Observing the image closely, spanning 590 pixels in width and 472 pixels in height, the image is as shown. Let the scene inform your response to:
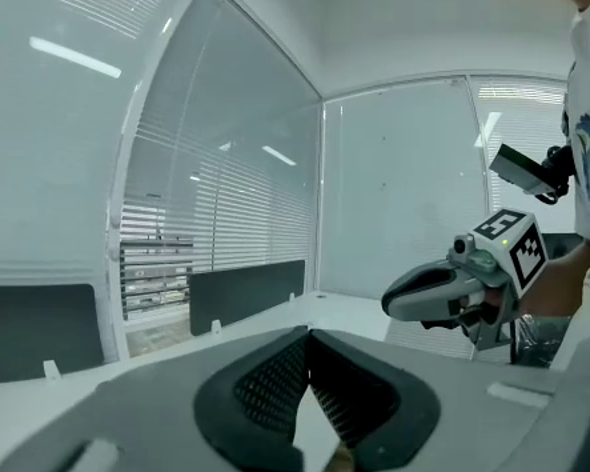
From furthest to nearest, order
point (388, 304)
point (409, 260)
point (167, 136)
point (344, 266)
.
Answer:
point (344, 266) → point (409, 260) → point (167, 136) → point (388, 304)

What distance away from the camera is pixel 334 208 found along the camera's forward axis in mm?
1412

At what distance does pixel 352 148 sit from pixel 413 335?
1.331 meters

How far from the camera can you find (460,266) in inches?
7.70

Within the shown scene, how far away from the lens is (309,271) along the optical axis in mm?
1387

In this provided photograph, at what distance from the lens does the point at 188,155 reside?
0.651 meters

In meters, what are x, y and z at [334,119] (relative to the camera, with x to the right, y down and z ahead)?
(0.304, -0.915, 1.423)

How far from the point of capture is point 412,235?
112.6 centimetres

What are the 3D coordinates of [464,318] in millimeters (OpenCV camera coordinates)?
(194, 96, 180)

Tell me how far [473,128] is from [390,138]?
21.78 inches

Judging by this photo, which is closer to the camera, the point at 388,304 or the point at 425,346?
the point at 388,304

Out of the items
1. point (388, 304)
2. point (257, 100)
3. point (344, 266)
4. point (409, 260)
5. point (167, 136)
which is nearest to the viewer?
point (388, 304)

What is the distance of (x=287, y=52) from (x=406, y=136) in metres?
0.962

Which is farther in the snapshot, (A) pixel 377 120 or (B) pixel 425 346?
(A) pixel 377 120

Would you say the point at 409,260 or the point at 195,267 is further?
the point at 409,260

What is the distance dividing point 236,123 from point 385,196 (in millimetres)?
974

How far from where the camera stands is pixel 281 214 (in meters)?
1.116

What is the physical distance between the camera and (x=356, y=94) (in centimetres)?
132.9

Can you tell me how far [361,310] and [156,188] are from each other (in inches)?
43.18

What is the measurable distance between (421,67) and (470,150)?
0.749 meters

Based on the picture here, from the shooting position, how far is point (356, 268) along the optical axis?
1.315 meters

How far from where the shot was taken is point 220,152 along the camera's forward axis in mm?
763

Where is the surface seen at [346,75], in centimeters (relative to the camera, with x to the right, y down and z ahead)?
(41.3, -133.5, 136.8)
